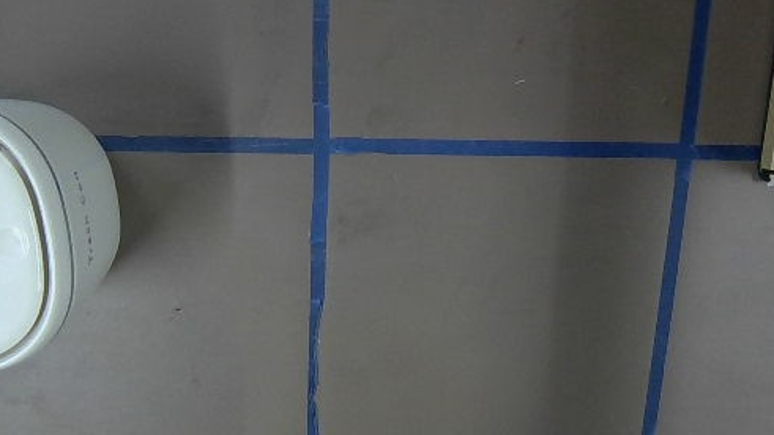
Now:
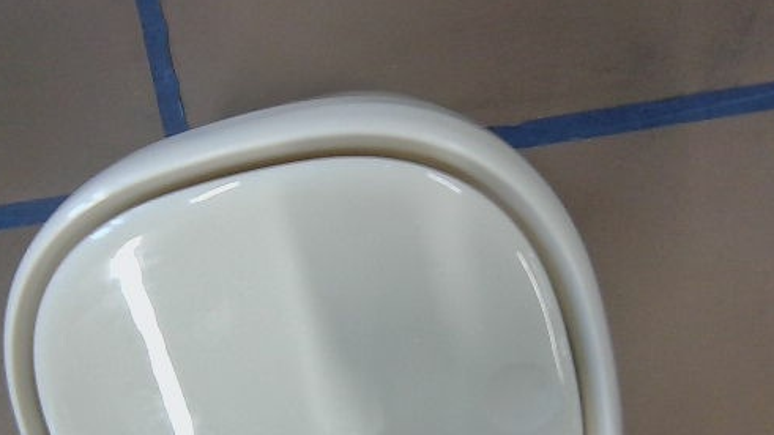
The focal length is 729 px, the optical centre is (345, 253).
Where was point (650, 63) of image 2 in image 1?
[210, 115]
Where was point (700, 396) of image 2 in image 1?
[233, 318]
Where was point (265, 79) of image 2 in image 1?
out of view
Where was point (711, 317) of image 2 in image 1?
[241, 270]
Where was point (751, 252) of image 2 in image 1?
[264, 234]
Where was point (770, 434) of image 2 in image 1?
[273, 347]
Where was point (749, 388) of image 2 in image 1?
[262, 317]
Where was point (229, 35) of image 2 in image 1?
out of view
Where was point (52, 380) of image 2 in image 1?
out of view
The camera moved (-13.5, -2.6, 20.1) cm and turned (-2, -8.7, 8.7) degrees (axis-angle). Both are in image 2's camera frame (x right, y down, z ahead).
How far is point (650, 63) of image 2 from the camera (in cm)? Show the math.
Same point in image 1: (210, 115)
Lens distortion: small
Corrected for the turn = (210, 115) rotated by (2, 8.7, -8.7) degrees = (300, 105)
Disparity in x = 300 - 650 = -350 px
Pixels from centre = 300 - 345 = -45 px
Depth = (focal length × move right - pixels from centre × move ahead) / disparity = (729 × (-13.5) - (-45) × 20.1) / (-350) = (-9841.5 - (-904.5)) / (-350) = -8937 / (-350) = 25.5 cm
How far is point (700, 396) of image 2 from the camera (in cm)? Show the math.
Same point in image 1: (233, 318)
Lens distortion: small
Corrected for the turn = (233, 318) rotated by (2, 8.7, -8.7) degrees = (353, 300)
Disparity in x = 353 - 700 = -347 px
Pixels from centre = 353 - 345 = 8 px
Depth = (focal length × move right - pixels from centre × move ahead) / disparity = (729 × (-13.5) - 8 × 20.1) / (-347) = (-9841.5 - 160.8) / (-347) = -10002.3 / (-347) = 28.8 cm
